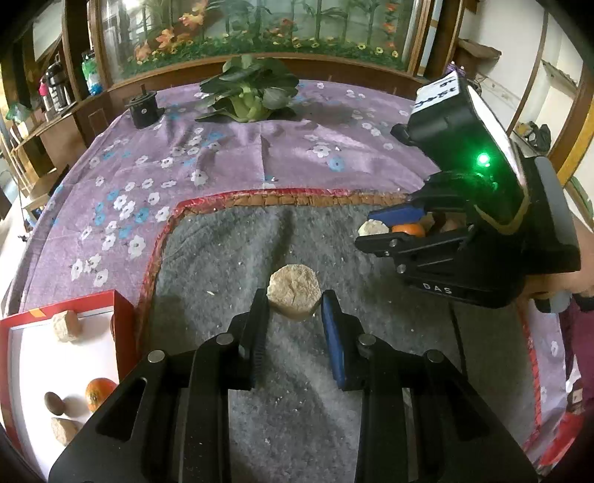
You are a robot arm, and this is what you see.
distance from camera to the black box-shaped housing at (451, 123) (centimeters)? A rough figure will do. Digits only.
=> 6
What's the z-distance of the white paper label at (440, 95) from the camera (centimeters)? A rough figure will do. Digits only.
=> 7
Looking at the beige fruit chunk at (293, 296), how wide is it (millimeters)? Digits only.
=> 27
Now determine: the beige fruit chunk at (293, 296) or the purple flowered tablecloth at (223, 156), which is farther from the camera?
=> purple flowered tablecloth
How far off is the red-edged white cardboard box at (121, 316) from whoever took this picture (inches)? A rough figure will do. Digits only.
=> 5
